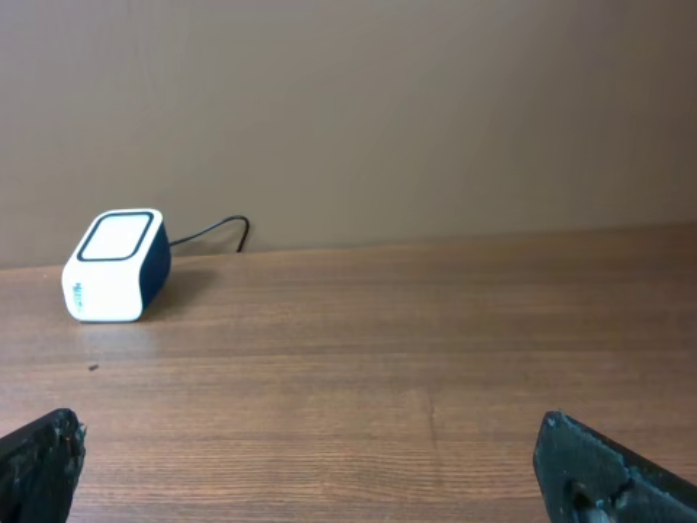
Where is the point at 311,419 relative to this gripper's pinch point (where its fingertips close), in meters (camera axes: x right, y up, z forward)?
(-0.020, -0.085, 0.261)

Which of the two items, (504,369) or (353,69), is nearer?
(504,369)

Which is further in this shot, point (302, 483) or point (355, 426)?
point (355, 426)

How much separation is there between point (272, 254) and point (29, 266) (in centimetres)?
36.3

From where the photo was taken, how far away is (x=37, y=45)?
0.522 metres

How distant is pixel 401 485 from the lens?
0.988 feet

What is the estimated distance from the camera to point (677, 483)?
6.9 centimetres

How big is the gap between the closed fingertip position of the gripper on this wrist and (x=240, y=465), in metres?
0.255

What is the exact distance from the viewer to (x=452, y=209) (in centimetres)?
63.1

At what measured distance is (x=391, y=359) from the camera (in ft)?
1.365

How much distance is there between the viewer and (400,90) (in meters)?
0.562

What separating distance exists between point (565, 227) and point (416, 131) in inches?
9.52

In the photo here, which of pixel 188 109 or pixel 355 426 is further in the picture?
pixel 188 109

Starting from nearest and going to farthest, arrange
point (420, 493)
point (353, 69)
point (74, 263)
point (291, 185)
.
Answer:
1. point (420, 493)
2. point (74, 263)
3. point (353, 69)
4. point (291, 185)

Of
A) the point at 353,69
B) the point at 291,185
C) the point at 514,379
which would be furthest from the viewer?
the point at 291,185

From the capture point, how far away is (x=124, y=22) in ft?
1.696

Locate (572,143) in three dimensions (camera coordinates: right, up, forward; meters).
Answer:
(0.273, 0.145, 0.598)

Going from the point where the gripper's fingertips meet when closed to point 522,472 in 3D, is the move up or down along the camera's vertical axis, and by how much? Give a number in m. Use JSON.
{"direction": "down", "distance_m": 0.100}

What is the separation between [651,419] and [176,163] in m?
0.551

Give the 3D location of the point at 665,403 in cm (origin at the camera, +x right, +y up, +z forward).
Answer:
(23.0, -10.3, 36.1)

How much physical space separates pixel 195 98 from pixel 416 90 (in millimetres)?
265

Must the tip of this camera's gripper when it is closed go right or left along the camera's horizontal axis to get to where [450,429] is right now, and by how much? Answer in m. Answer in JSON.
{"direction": "right", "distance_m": 0.081}

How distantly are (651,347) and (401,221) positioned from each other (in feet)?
1.025

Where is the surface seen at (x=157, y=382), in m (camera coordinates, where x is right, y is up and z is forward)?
(-0.167, -0.106, 0.398)

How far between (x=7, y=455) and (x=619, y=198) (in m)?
0.699

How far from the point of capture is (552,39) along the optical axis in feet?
1.790

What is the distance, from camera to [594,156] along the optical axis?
60.5 centimetres
